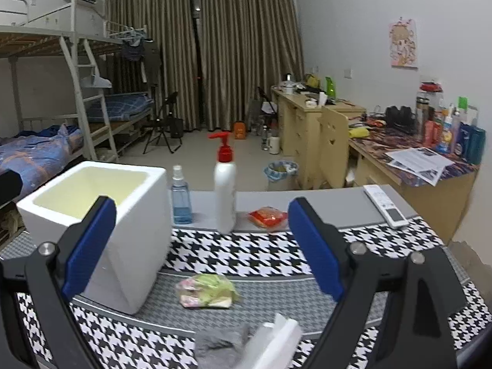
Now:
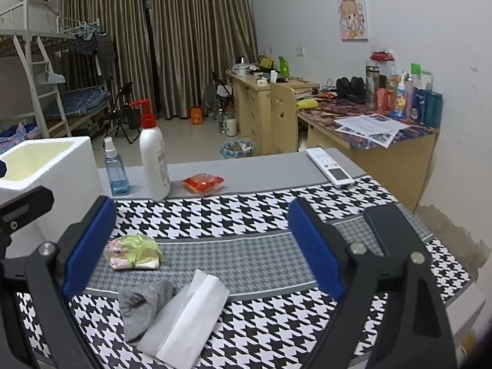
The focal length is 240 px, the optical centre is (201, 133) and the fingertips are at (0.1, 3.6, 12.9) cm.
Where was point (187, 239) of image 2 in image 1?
[257, 277]
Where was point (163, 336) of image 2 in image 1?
out of view
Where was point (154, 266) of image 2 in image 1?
[227, 305]
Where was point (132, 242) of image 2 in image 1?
[208, 282]
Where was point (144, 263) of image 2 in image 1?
[218, 302]
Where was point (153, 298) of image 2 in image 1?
[239, 344]
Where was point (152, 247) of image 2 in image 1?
[228, 288]
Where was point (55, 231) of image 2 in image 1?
[136, 273]
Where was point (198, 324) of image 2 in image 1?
[276, 364]
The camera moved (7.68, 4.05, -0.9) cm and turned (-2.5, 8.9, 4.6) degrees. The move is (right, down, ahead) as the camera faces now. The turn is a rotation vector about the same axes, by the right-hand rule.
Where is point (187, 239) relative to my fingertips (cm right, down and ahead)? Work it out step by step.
Same point in image 1: (257, 277)
Lens distortion: too large to triangulate
Depth by eye: about 35.2 cm
Right of the camera: about -2.2 cm
Down from the camera: about 16.6 cm
Offset = (right, down, depth) - fingertips = (-2.2, 16.6, 35.2) - (0.1, 3.6, 12.9) = (-2.3, 13.0, 22.3) cm
Between the fingers? no
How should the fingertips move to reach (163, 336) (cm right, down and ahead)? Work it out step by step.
Same point in image 1: out of view, so can't triangulate
Depth by eye: about 17.3 cm
Right of the camera: about -3.8 cm
Down from the camera: about 20.3 cm
Offset = (right, down, depth) - fingertips = (-3.8, 20.3, 17.3) - (0.1, 3.6, 12.9) = (-3.9, 16.7, 4.4) cm
Between the fingers? no
